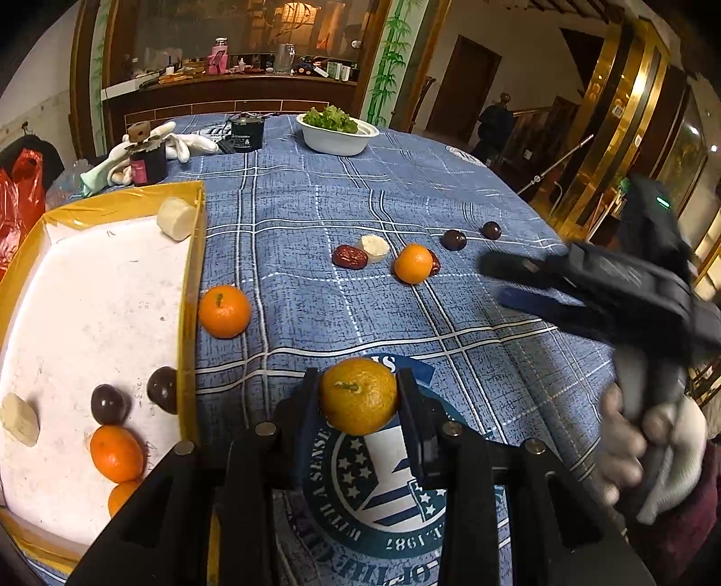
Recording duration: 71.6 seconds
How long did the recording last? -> The recording lasted 71.6 seconds.
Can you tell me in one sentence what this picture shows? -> A black gripper holds a small orange citrus fruit above a table covered with a blue patterned cloth, with more fruit scattered around and in a white tray.
Distance of the blue cloth at <316, 217> from the lens? -> Approximately 290 millimeters.
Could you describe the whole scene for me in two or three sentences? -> A table with a blue patterned cloth holds orange citrus fruits, dark round fruits, wrinkled red dates, banana pieces and a white bowl of leafy greens. A white tray with yellow edging sits on the left, while one black gripper holds a fruit in front and a gloved hand holds another black device on the right. Behind the table are wooden frames, a cluttered counter and a shiny gold column.
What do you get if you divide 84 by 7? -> It's 12.
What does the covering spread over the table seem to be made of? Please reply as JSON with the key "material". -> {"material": "fabric"}
